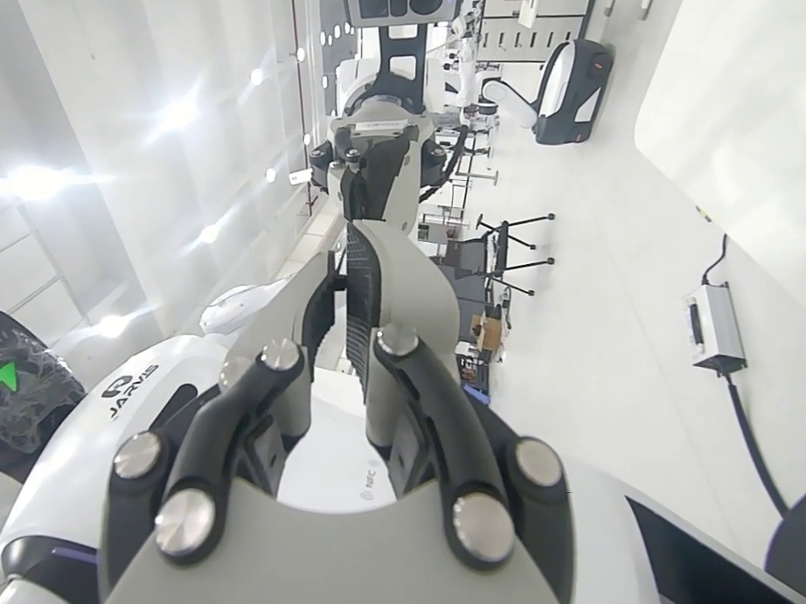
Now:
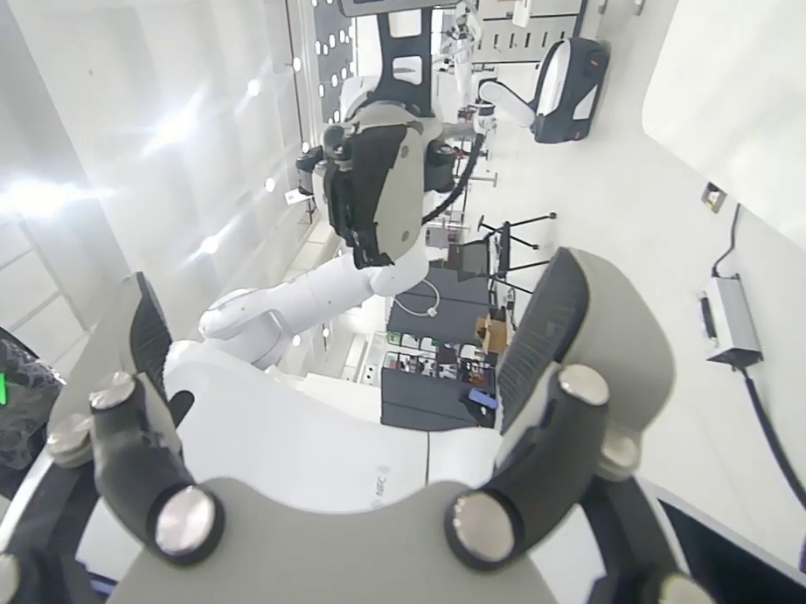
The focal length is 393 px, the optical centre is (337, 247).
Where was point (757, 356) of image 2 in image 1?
[741, 363]
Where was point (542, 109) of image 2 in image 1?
[544, 110]
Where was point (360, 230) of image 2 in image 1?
moved
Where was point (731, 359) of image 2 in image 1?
[716, 365]
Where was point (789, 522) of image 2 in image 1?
[763, 523]
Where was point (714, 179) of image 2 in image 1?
[697, 200]
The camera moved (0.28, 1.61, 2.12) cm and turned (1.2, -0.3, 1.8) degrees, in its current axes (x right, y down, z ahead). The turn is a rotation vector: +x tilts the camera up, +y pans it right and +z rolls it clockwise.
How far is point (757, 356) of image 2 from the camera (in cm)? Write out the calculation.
In image 1: (741, 363)
Lens distortion: small
Corrected for the turn = (741, 363) rotated by (-1.2, 0.3, -1.8) degrees = (751, 360)
Parallax in x = 751 - 757 = -6 px, too small to triangulate
Estimated depth ≈ 112.4 cm
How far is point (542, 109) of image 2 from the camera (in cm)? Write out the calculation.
In image 1: (544, 110)
Lens distortion: small
Corrected for the turn = (544, 110) rotated by (-1.2, 0.3, -1.8) degrees = (541, 112)
Parallax in y = 112 - 109 = 3 px, too small to triangulate
Estimated depth ≈ 280.7 cm
